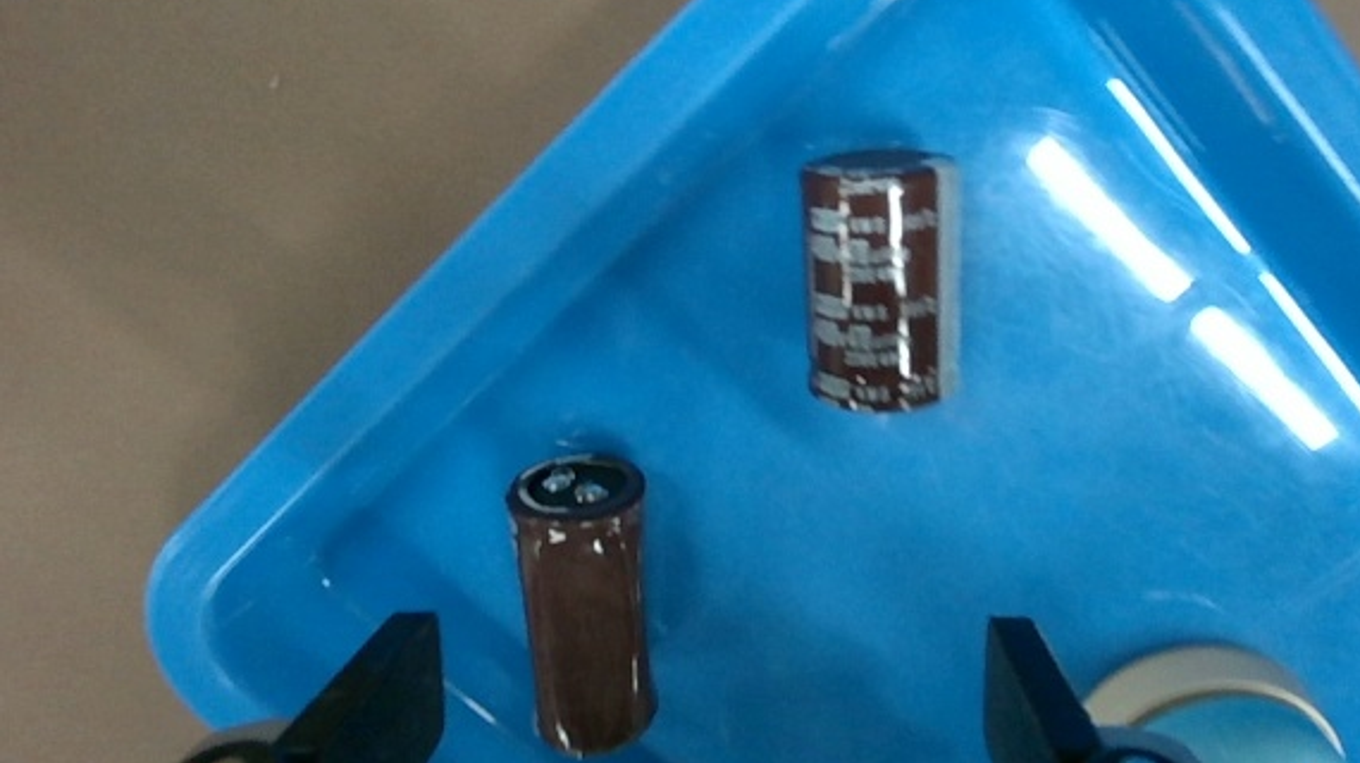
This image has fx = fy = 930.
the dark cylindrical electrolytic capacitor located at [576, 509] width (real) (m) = 0.024
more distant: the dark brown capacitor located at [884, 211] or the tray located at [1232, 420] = tray
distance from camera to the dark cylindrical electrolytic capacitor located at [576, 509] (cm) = 19.0
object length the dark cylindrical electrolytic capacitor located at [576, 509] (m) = 0.065
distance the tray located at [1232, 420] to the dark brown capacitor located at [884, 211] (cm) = 10.2
